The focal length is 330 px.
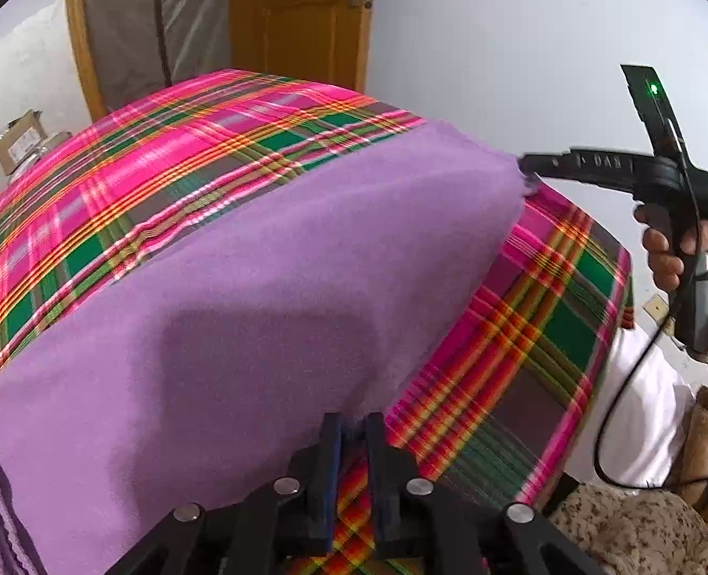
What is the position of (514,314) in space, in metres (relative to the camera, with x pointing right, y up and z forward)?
(0.093, -0.013, 0.172)

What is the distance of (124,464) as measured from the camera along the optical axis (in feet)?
0.310

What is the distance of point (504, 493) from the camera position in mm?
111

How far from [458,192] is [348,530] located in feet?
0.714

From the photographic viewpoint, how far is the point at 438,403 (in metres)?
0.137

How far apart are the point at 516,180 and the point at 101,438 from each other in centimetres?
34.3

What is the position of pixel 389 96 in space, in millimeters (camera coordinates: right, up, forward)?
(149, 847, 1255)

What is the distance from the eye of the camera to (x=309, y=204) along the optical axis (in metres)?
0.190

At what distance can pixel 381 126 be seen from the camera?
318mm

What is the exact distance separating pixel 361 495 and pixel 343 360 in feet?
0.190

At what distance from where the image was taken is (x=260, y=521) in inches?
2.25

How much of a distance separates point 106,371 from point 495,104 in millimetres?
1238

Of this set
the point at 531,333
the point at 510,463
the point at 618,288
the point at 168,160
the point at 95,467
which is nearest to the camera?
the point at 95,467

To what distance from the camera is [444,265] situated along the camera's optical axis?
0.181 meters

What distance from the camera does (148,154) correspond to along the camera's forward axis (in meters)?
0.282

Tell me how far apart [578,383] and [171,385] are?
0.208m

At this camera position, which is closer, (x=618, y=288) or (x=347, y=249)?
(x=347, y=249)

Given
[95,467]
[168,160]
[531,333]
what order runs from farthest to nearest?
1. [168,160]
2. [531,333]
3. [95,467]

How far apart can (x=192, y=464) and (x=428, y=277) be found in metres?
0.146

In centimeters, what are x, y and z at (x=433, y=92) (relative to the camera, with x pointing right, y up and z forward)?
(30.1, 78.1, 109.2)

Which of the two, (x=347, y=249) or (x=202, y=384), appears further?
(x=347, y=249)

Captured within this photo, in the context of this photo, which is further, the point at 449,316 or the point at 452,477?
the point at 449,316

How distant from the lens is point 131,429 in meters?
0.104
